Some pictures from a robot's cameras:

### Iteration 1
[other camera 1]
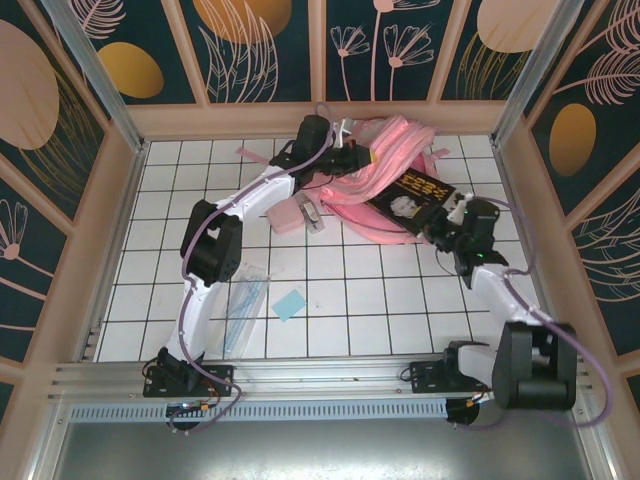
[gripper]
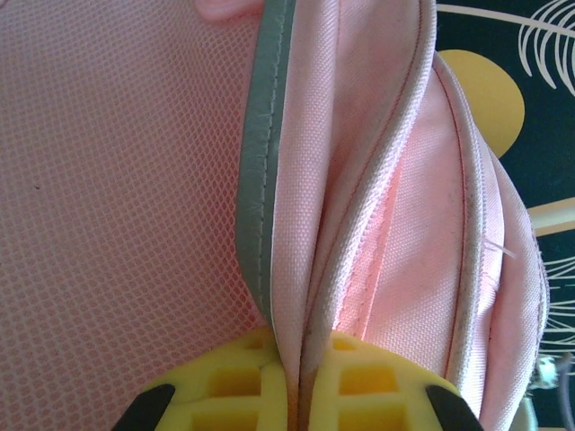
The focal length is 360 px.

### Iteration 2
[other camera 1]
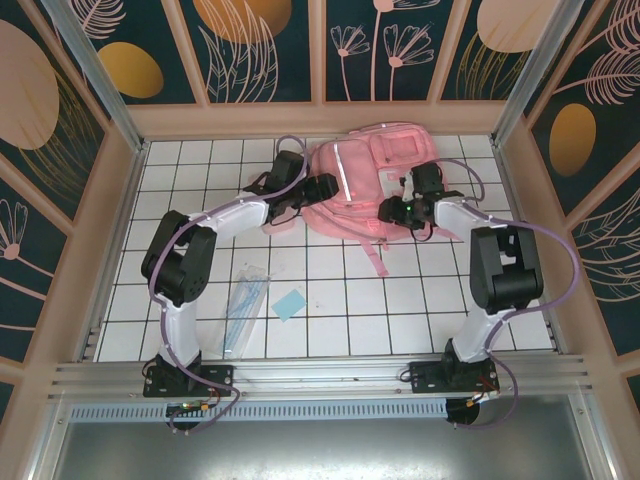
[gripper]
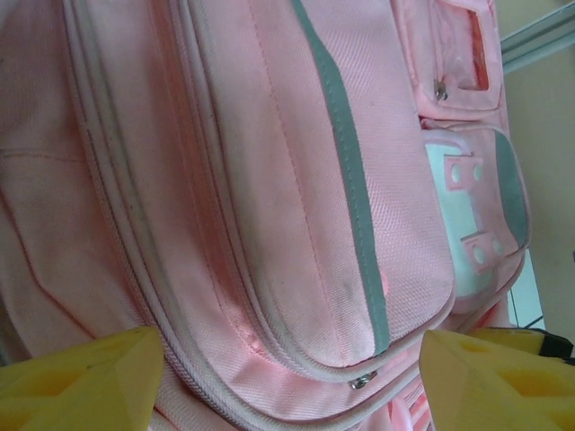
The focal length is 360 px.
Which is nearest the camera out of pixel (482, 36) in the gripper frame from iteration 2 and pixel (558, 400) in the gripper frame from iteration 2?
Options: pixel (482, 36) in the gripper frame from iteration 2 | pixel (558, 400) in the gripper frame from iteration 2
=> pixel (558, 400) in the gripper frame from iteration 2
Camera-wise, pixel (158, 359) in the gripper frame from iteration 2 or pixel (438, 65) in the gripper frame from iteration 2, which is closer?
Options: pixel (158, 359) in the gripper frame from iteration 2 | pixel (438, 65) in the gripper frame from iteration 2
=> pixel (158, 359) in the gripper frame from iteration 2
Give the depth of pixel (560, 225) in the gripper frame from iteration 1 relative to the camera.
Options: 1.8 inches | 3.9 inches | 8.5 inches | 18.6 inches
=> 18.6 inches
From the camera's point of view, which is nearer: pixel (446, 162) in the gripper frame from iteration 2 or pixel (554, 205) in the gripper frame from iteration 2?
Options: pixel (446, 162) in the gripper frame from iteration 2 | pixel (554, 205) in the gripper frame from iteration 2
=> pixel (446, 162) in the gripper frame from iteration 2
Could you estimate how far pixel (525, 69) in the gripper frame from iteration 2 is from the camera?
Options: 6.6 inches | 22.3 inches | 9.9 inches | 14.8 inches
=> 22.3 inches
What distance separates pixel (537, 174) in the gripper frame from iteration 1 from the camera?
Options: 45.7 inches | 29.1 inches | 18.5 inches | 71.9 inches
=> 18.5 inches
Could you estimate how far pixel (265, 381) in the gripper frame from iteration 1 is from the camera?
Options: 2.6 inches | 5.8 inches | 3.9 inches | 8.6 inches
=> 2.6 inches
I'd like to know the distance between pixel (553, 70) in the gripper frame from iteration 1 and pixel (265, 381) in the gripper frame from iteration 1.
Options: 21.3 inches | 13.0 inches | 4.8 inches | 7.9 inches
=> 21.3 inches
